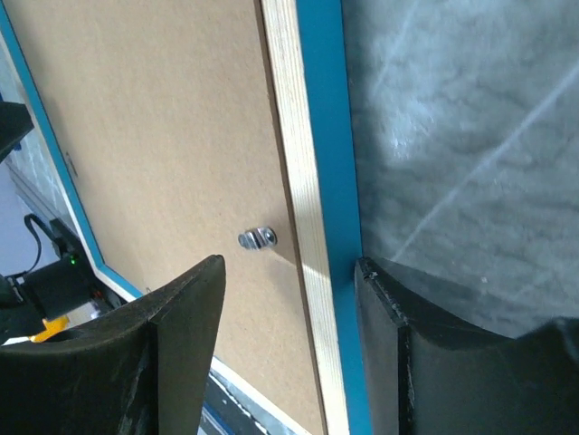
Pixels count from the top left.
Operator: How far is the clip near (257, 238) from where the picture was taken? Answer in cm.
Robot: It's about 17.6 cm away.
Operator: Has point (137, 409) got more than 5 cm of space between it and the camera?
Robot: Yes
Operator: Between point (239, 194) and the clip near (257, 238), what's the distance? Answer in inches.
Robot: Estimated: 0.8 in.
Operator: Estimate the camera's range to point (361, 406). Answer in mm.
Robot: Depth: 167 mm.
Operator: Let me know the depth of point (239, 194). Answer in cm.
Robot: 17.6 cm from the camera.
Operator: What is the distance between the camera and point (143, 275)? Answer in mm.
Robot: It's 327 mm away.
